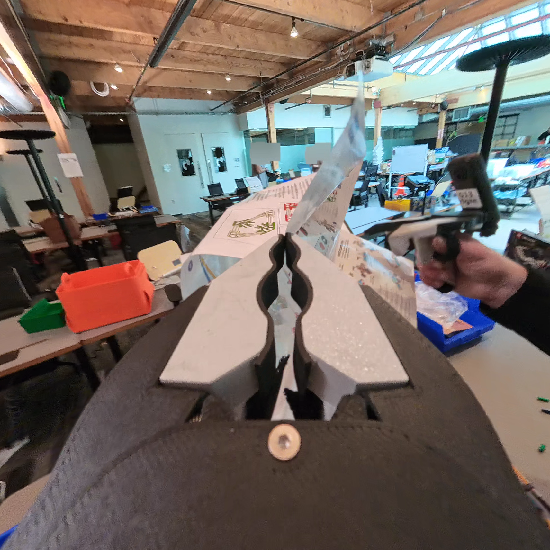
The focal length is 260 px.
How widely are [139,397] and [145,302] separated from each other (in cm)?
175.7

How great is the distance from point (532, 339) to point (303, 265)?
428 mm

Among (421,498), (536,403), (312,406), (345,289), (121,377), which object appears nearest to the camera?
(421,498)

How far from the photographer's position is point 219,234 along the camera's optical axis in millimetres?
291

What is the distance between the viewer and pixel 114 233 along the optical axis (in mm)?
3478

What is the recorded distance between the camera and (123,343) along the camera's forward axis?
259.5cm

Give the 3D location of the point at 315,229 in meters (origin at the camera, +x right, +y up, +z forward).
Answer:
(0.029, 0.032, 0.176)

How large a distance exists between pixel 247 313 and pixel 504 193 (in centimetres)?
652.0

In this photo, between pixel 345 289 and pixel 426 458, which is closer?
pixel 426 458

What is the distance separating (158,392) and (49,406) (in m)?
2.68

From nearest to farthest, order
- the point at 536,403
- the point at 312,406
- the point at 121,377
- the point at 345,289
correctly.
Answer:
the point at 121,377, the point at 345,289, the point at 312,406, the point at 536,403

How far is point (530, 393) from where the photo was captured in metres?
0.57

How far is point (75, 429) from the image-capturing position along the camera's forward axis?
0.06 m

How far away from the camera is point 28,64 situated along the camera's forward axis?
207.7cm

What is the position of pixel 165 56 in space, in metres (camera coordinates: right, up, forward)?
(-1.931, 3.883, 4.502)

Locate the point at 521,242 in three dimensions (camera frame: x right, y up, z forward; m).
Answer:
(1.683, 0.226, 1.671)

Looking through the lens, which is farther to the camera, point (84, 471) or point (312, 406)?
point (312, 406)

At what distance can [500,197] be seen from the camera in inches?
177.47

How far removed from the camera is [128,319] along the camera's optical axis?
5.405 feet

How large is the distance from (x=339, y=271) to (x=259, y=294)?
3.4 cm

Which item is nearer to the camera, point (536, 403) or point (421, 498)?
point (421, 498)

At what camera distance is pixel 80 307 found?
152.1 centimetres

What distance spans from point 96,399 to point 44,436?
245.3 cm
